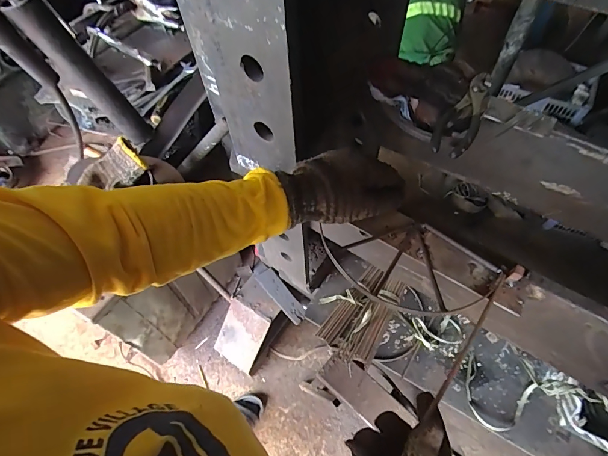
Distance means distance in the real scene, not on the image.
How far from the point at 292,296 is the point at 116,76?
0.773 metres

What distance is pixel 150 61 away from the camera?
728 millimetres

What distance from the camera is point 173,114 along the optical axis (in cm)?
75.3

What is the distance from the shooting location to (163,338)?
1.168 meters

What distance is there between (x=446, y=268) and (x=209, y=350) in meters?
1.121

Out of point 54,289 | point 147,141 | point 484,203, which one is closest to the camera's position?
point 54,289

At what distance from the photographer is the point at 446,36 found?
150.2cm

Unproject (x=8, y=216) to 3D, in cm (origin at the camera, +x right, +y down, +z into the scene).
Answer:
(-20.5, -0.8, 24.9)

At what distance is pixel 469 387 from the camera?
0.868 metres

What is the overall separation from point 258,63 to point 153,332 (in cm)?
97.7

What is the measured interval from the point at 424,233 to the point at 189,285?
937 mm

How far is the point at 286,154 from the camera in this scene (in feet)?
1.602

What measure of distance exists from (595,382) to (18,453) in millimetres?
633

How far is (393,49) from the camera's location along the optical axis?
2.046 ft

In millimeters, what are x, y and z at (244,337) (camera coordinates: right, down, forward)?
(-196, 361, 1185)

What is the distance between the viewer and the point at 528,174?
612 millimetres

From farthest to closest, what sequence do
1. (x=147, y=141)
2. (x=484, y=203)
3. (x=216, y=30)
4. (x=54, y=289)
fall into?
(x=484, y=203), (x=147, y=141), (x=216, y=30), (x=54, y=289)

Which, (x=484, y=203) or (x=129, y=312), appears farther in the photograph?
(x=484, y=203)

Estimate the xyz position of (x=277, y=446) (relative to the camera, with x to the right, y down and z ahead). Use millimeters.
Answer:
(-85, 711, 1165)

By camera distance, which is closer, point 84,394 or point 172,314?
point 84,394

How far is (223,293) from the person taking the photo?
1.171 metres

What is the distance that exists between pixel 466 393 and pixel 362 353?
0.261 metres

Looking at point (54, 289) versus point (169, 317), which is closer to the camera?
point (54, 289)
